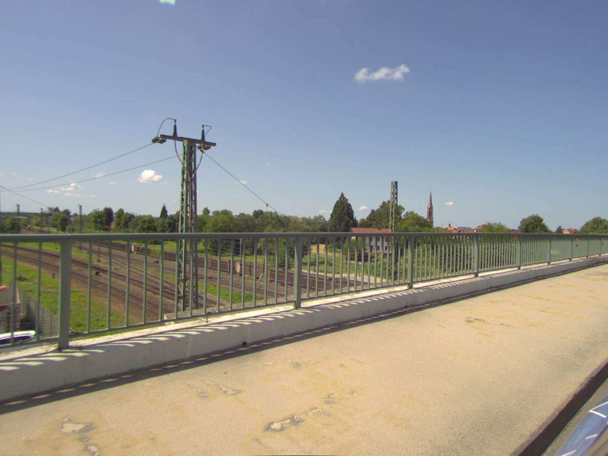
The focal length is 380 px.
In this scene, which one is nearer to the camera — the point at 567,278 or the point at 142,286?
the point at 567,278

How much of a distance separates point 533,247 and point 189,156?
42.9ft

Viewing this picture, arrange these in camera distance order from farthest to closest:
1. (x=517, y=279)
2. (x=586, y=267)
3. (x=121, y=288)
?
(x=121, y=288) → (x=586, y=267) → (x=517, y=279)

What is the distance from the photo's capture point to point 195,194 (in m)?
16.3

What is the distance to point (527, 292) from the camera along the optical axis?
7421 mm

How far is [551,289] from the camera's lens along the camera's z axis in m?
7.94

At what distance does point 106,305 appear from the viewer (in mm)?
39884

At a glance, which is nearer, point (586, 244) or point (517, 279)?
point (517, 279)

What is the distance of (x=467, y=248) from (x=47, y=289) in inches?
2093

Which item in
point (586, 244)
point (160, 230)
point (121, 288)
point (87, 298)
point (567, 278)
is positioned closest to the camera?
point (160, 230)

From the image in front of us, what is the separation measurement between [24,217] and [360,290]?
42.6 metres

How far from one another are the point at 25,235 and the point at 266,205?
16830mm

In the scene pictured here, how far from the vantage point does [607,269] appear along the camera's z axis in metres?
12.0

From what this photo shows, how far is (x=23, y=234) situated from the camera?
2.77 metres

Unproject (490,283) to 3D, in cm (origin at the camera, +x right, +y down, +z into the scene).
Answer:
(387, 110, 792)

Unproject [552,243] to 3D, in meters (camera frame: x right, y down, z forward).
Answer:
(7.33, 0.42, 11.25)

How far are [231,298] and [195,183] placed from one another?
30.5 meters

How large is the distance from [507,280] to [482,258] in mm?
950

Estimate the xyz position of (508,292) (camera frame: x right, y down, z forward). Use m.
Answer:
(3.97, 1.20, 7.42)

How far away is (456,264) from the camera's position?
24.0ft

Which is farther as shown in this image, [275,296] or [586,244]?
[275,296]

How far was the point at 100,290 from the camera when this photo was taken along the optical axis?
48.3 meters

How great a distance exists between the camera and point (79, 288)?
48.8 metres
